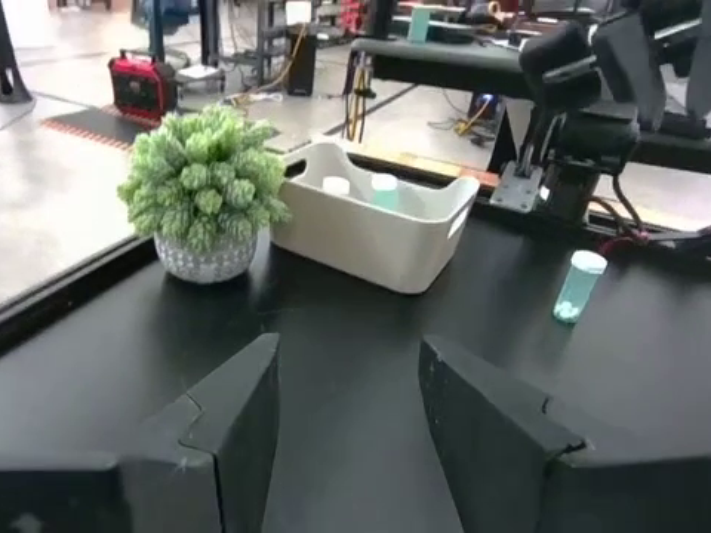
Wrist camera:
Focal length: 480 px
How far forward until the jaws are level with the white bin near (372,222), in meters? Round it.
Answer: 0.31
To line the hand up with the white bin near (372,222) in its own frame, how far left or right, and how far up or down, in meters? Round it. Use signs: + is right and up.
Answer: (0.04, -0.05)
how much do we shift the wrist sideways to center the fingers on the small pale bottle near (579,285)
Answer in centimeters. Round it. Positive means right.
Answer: 22
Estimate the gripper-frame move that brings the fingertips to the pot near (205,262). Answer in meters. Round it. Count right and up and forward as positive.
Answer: (-0.10, -0.08, 0.29)
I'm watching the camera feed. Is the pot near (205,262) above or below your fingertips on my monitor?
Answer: above
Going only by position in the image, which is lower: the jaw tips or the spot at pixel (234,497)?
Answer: the spot at pixel (234,497)
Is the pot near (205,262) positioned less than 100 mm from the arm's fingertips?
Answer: no
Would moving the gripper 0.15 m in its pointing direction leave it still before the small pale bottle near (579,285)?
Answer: yes
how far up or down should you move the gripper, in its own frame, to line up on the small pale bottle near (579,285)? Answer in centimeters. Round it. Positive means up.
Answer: -10
